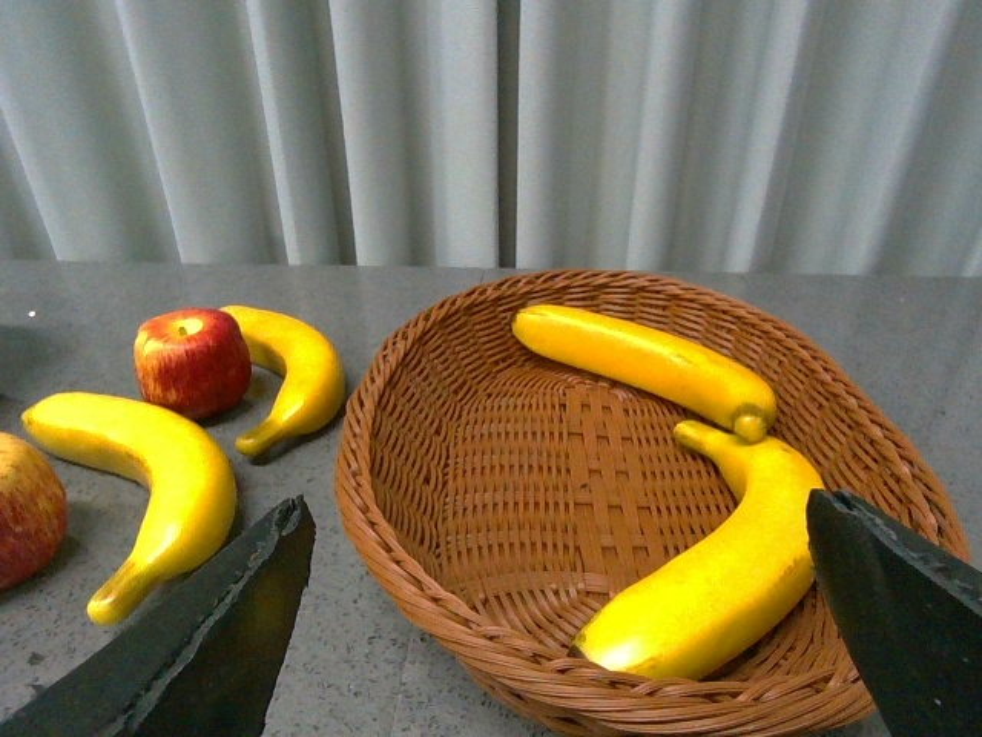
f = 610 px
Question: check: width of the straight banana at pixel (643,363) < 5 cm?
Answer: Yes.

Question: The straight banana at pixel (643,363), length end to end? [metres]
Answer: 0.171 m.

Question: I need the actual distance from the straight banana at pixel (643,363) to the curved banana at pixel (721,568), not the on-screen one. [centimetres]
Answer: 16.5 cm.

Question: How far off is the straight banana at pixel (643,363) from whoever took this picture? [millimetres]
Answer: 376 mm.

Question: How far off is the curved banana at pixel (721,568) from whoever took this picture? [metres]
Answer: 0.233 m.

